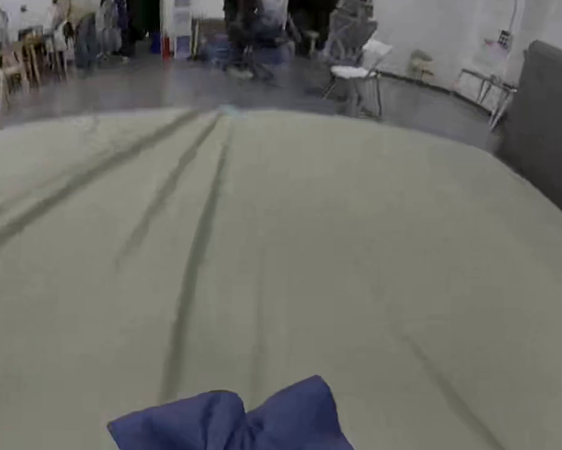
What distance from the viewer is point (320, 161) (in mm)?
732

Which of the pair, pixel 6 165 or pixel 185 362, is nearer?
pixel 185 362

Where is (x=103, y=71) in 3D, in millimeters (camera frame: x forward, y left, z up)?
(4571, 2508, 2492)

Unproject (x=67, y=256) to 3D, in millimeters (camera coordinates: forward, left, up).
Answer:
(381, 267, -28)

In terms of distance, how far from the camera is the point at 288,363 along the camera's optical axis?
0.31m

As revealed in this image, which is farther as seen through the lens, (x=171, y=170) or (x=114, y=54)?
(x=114, y=54)

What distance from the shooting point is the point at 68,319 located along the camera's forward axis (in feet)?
0.99

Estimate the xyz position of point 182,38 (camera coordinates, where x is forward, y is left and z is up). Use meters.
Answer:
(5.420, 1.499, 3.314)

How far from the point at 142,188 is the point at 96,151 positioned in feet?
0.73

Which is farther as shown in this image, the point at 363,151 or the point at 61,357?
the point at 363,151

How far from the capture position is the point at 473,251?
0.56 metres

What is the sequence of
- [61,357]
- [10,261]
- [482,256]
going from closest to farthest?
[61,357] < [10,261] < [482,256]

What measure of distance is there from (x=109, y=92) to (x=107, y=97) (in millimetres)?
249

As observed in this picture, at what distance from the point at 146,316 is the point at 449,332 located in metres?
0.35

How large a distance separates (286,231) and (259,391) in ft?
0.83

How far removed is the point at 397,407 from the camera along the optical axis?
286mm

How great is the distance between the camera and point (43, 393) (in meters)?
0.23

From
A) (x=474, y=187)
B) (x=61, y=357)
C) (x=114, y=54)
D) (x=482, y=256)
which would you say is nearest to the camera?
(x=61, y=357)

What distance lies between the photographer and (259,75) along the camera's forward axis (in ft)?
13.56

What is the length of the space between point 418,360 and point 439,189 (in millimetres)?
510

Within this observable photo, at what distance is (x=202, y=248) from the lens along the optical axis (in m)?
0.43

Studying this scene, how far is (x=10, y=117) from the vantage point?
2.73 metres

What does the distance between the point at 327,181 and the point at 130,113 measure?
23.64 inches
